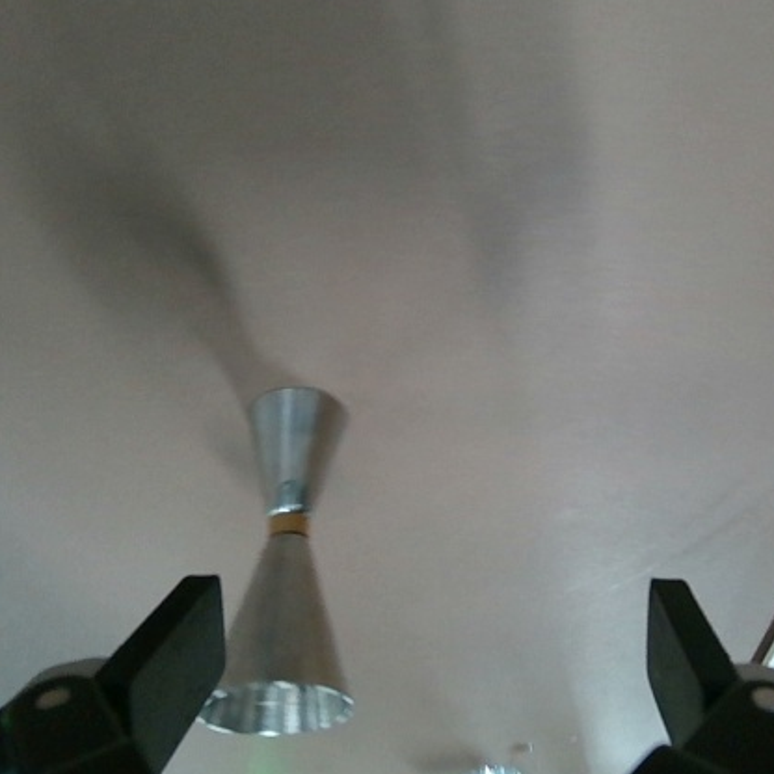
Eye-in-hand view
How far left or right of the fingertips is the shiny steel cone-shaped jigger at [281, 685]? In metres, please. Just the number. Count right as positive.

-0.049

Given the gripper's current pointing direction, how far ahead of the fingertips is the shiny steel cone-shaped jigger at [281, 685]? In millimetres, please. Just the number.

44

